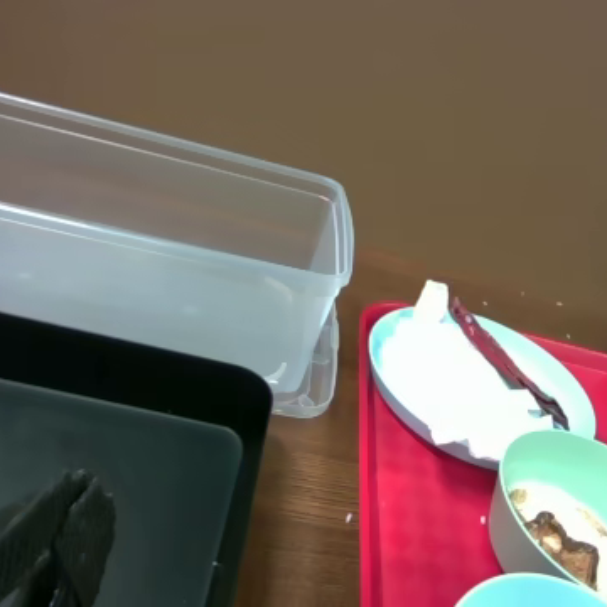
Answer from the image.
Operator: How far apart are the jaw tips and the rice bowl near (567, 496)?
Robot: 12 inches
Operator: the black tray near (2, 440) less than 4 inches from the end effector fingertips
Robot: no
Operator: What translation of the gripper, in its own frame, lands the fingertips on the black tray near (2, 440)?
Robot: left 7 inches, down 4 inches and forward 6 inches
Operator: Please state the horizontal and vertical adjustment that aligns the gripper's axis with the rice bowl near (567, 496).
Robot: right 5 inches and down 7 inches
